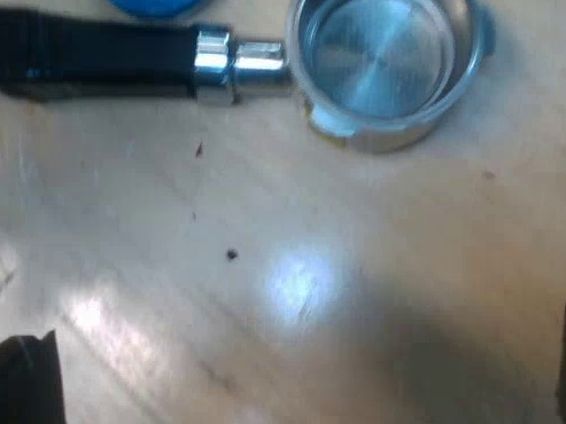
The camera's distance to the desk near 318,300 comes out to 246 millimeters.
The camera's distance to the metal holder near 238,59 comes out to 233 millimeters.
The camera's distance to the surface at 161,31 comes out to 233 millimeters.
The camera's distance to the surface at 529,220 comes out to 241 millimeters.
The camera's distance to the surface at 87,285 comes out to 255 millimeters.
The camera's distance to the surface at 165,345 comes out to 250 millimeters.
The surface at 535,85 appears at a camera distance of 245 millimeters.
